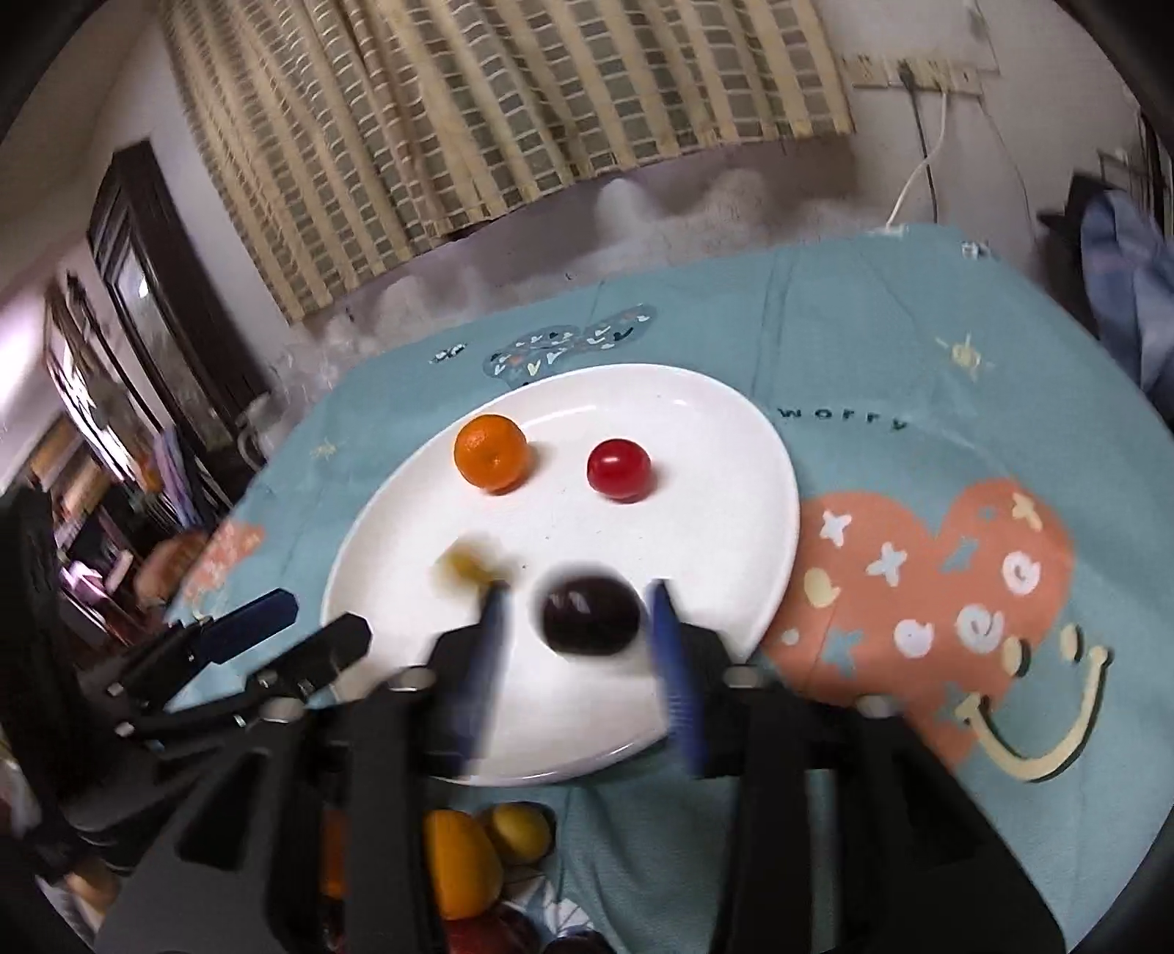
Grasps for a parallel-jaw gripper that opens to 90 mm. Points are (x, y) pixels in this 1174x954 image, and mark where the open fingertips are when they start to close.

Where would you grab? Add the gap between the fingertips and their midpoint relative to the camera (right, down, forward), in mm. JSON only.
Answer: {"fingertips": [[564, 496], [688, 465]], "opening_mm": 70, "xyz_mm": [23, 1, 237]}

